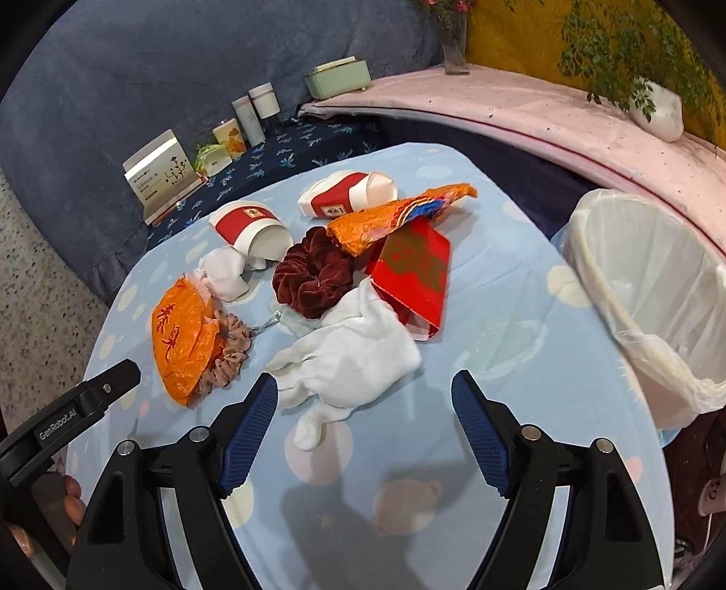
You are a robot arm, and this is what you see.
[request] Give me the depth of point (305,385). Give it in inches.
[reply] 6.4 inches
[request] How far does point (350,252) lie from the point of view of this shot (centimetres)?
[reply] 18.9 centimetres
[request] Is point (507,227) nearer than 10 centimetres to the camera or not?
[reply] no
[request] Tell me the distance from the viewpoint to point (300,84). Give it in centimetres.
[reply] 74.5 centimetres
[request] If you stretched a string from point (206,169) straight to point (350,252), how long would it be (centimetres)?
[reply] 78.3 centimetres
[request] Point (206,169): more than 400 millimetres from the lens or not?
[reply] yes
